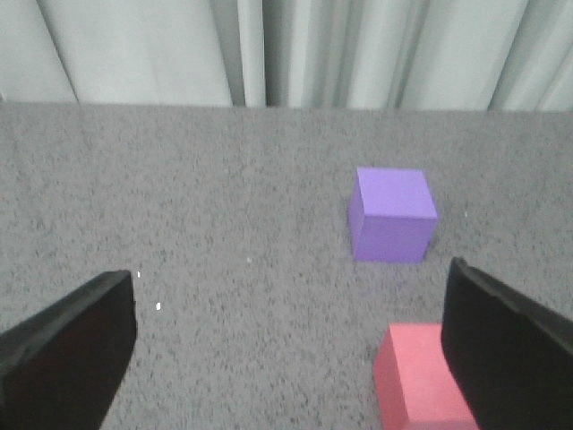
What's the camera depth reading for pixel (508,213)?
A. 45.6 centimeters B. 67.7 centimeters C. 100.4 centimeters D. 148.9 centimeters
A

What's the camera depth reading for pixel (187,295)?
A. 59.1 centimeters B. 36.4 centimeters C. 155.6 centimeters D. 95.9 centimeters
B

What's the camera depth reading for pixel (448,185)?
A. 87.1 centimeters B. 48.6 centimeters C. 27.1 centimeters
B

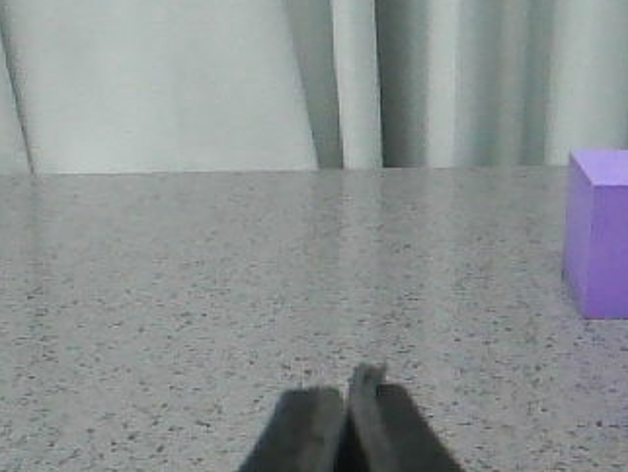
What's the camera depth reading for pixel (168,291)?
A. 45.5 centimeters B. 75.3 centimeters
A

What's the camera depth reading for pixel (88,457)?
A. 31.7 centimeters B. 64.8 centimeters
A

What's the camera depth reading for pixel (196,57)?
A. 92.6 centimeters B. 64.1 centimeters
B

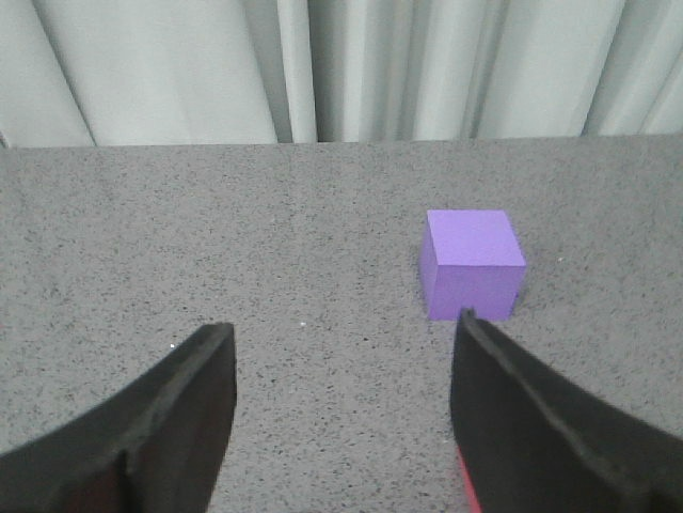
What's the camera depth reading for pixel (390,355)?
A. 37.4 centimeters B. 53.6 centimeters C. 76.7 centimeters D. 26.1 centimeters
A

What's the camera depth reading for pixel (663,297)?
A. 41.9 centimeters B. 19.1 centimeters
A

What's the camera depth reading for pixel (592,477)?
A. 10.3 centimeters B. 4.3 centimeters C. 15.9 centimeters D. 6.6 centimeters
D

